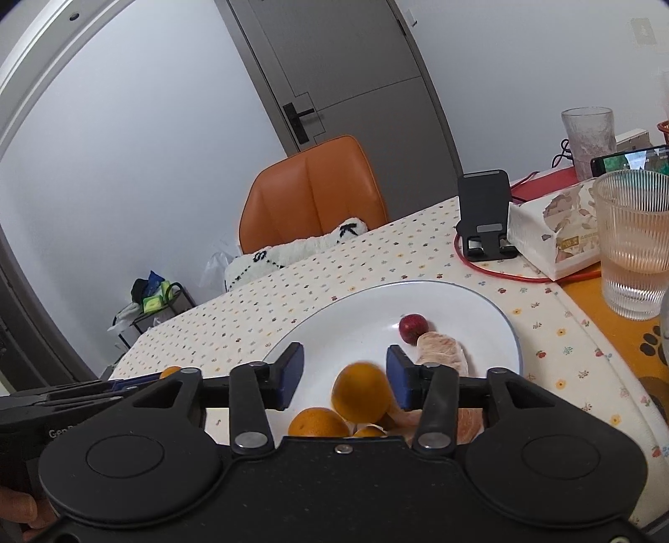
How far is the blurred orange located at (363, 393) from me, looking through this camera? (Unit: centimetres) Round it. 15 cm
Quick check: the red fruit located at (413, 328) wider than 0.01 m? yes
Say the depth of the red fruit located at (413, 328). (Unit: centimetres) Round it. 24 cm
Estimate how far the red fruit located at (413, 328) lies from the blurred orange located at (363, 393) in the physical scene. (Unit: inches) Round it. 4 in
